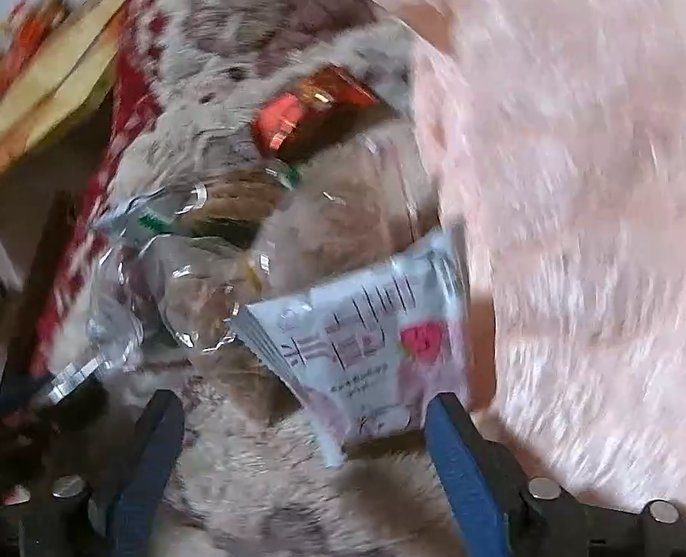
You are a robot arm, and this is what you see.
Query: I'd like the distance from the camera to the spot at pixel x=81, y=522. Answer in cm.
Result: 6.2 centimetres
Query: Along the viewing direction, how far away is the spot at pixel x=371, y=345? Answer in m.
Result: 0.130 metres
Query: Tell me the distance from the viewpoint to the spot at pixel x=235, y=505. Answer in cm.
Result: 14.8 centimetres
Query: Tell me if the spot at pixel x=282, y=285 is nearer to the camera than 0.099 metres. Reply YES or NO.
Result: NO
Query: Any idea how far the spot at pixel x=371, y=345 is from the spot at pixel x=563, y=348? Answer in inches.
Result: 2.2 inches
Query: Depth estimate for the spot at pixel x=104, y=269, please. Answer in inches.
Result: 7.8 inches
